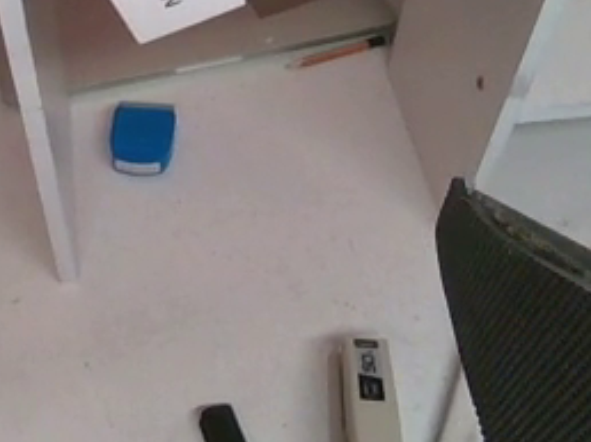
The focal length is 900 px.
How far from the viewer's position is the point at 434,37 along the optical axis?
57.1 cm

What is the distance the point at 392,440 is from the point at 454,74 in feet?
0.70

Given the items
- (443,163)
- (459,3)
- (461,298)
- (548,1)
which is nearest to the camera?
(461,298)

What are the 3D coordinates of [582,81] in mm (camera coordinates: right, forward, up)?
(156, 514, 78)

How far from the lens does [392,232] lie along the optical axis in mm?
594

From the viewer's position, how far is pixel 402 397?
534 millimetres

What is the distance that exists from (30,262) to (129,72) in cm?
16.4

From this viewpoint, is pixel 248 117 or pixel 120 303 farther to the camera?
pixel 248 117

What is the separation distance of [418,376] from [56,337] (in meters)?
0.21

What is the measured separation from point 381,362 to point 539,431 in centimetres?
38.6

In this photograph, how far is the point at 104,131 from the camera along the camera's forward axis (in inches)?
24.38

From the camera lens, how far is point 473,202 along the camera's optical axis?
0.466ft

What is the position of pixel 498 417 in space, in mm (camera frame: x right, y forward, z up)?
(27, 134, -27)

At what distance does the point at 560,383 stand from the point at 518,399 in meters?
0.01

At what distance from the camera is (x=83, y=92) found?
636 millimetres

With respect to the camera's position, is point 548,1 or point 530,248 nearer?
point 530,248

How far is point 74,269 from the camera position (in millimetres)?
540

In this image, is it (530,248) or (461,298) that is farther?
(461,298)

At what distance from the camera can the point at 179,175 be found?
60.4 centimetres

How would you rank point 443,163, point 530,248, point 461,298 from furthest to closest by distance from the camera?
point 443,163 → point 461,298 → point 530,248

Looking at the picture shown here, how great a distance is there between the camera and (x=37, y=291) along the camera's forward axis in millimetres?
546

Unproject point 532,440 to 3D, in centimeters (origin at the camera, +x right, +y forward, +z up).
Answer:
(2.9, 12.3, -2.7)

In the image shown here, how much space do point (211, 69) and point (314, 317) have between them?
210 millimetres
